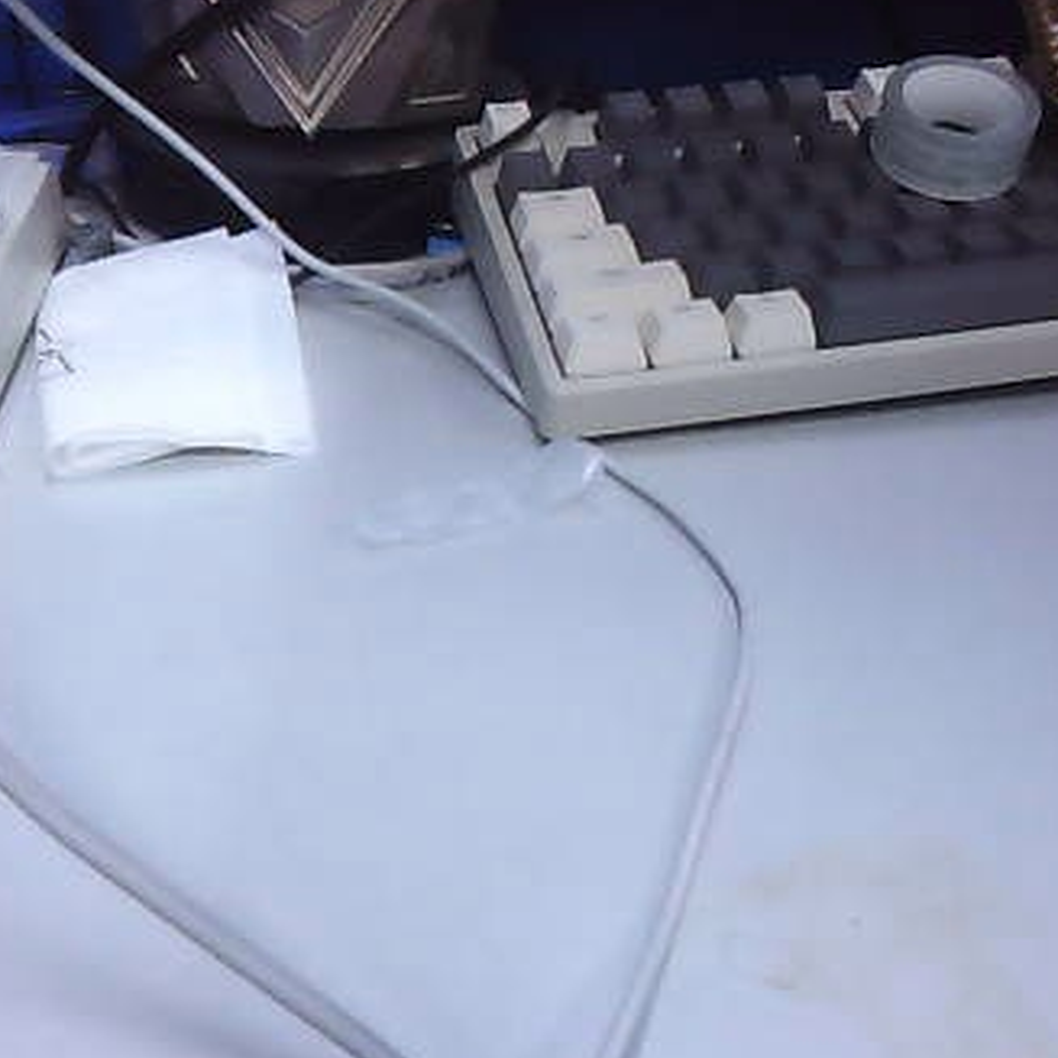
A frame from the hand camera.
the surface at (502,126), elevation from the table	4.2 cm
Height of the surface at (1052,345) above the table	1.9 cm
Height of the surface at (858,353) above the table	2.2 cm
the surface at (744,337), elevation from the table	2.7 cm
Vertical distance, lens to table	21.3 cm
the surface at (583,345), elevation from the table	2.8 cm
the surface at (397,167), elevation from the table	3.3 cm
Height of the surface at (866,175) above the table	4.4 cm
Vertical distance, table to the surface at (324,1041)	0.0 cm
